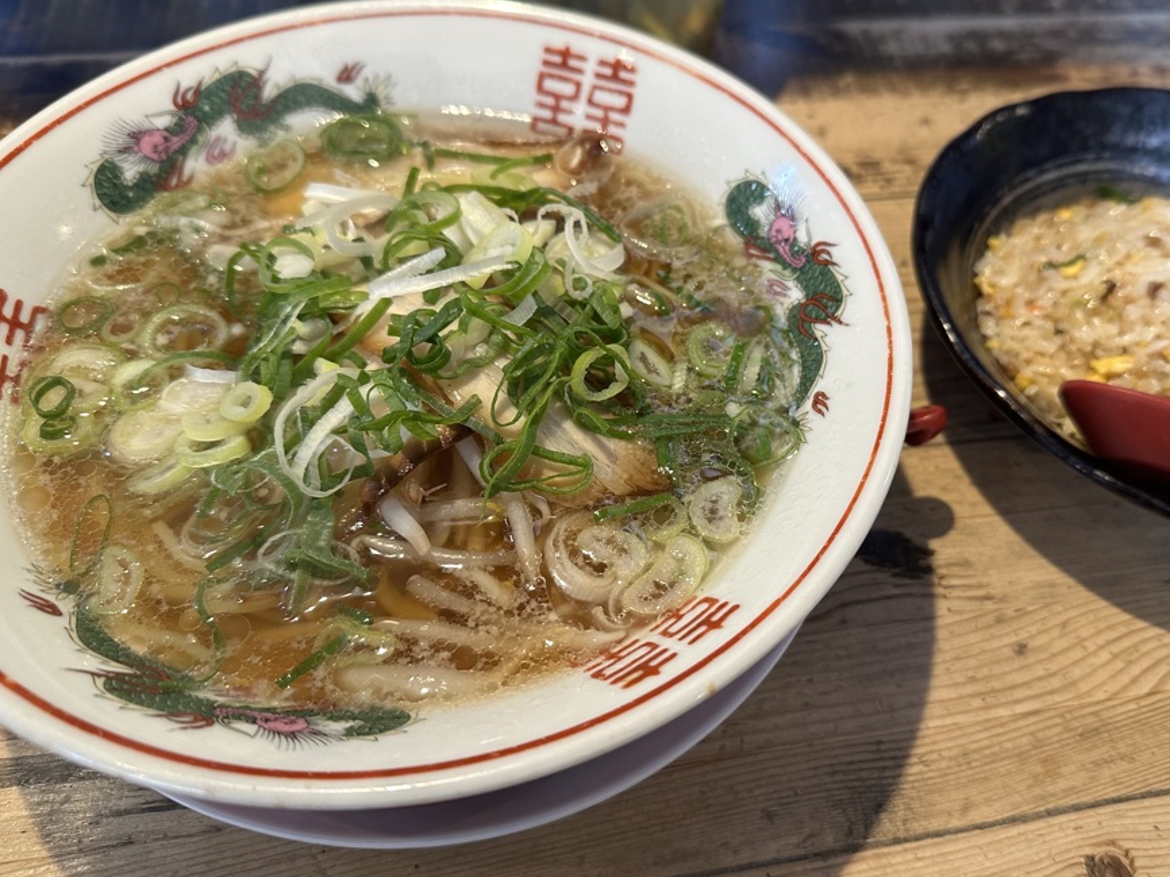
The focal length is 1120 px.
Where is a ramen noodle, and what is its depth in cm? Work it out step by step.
Location: (397, 414)
Edge pixels: (15, 480), (791, 347)
Size in the image = sqrt((791 - 15)^2 + (480 - 347)^2) = 787 px
Physical size ≈ 17.0 cm
Distance from the camera = focal length * physical size / size in the image = 1120 * 17.0 / 787 = 24.2 cm
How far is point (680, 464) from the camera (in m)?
0.25
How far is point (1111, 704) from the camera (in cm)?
25.5
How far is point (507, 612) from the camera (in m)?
0.23
